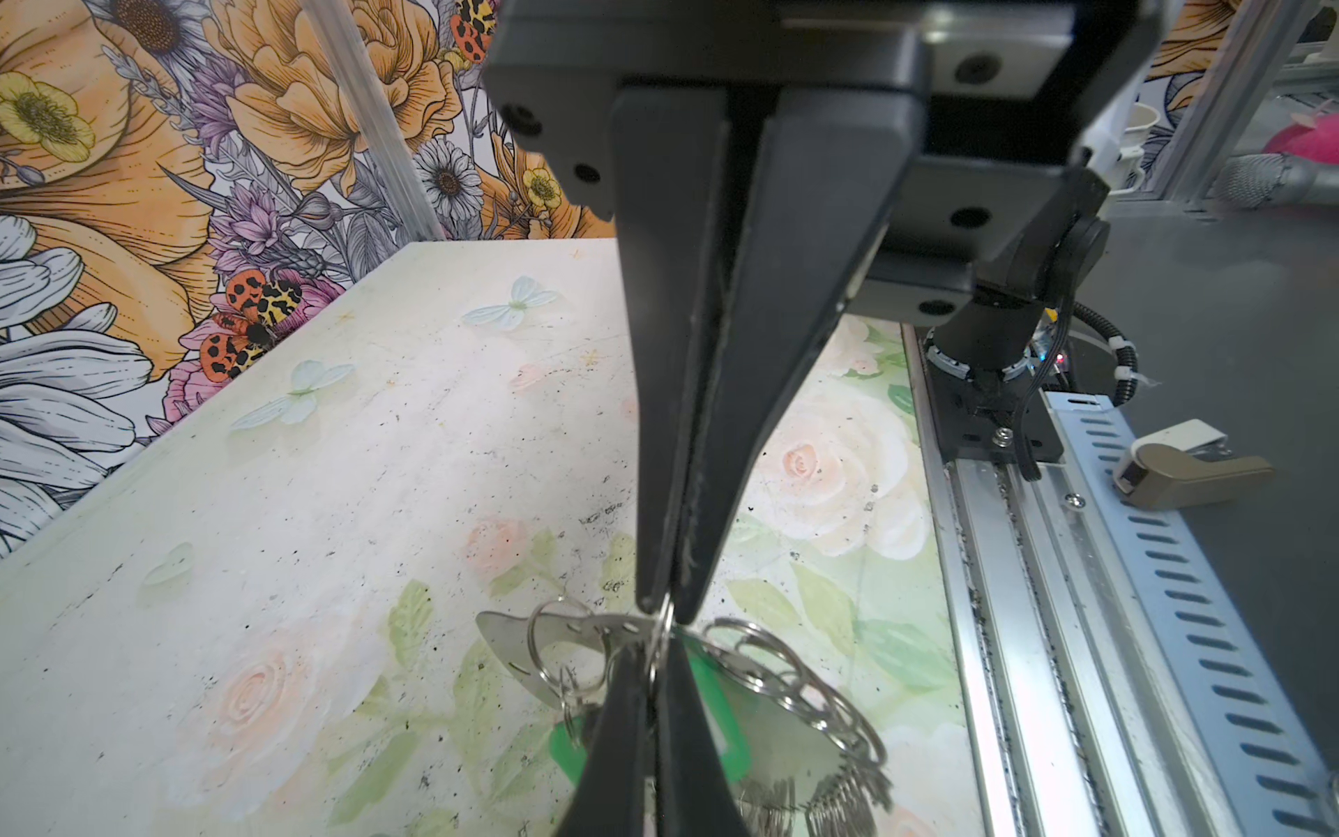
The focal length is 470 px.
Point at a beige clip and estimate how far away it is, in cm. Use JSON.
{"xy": [1189, 471], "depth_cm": 26.6}
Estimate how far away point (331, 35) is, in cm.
66.2
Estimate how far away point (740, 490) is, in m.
0.082
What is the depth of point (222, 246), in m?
0.568
